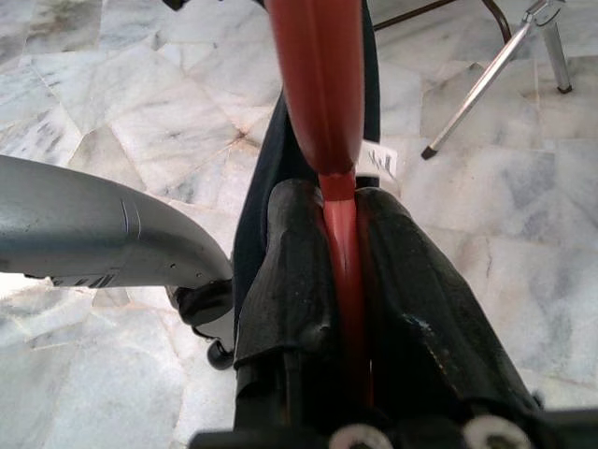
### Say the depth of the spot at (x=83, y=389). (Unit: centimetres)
82.5 centimetres

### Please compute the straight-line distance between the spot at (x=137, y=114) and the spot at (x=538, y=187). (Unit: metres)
1.187 metres

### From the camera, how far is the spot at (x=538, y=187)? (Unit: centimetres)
92.0 centimetres

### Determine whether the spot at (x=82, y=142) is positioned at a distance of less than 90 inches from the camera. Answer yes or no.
yes

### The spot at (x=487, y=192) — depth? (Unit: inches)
36.7 inches

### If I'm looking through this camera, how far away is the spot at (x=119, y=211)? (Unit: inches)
11.8 inches

